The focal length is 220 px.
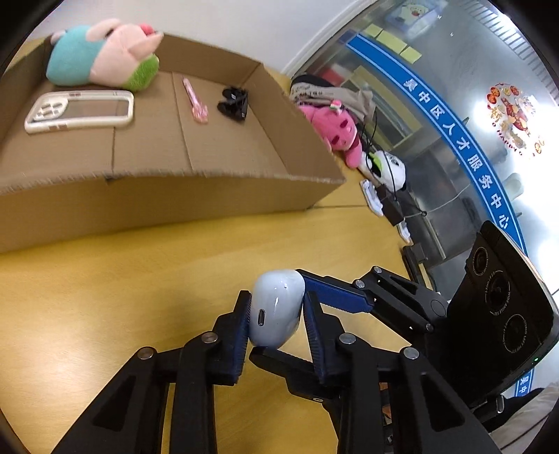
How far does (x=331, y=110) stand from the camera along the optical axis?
18.46 inches

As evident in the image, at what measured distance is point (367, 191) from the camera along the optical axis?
0.55 m

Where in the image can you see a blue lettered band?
(464, 153)

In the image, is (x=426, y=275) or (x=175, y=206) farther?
(x=426, y=275)

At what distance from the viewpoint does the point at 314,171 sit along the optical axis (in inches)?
11.92

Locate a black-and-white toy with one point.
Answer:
[387, 170]

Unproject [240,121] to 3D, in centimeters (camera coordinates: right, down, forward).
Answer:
(-6.3, -20.7, 32.6)

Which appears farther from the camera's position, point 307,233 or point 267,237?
point 307,233

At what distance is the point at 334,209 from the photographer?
15.32 inches

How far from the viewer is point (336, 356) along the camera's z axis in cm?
7.1

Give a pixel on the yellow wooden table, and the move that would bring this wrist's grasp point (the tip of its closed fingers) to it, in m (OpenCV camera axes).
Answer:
(104,296), offset (-0.125, 0.006, -0.014)

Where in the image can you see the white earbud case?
[277,309]

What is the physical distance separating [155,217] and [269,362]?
0.13m

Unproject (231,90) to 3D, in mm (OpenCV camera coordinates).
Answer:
(-89, -294, 340)

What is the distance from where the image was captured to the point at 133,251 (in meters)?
0.14

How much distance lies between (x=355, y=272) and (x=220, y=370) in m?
0.31

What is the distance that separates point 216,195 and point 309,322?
0.11m

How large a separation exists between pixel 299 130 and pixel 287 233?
0.17m

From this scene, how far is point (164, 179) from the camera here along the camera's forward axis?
104 mm

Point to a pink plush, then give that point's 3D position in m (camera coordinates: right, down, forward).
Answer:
(335,129), at (0.150, -0.283, 0.478)

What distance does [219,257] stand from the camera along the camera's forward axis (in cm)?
19.6

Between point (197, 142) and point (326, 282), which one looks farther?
point (197, 142)
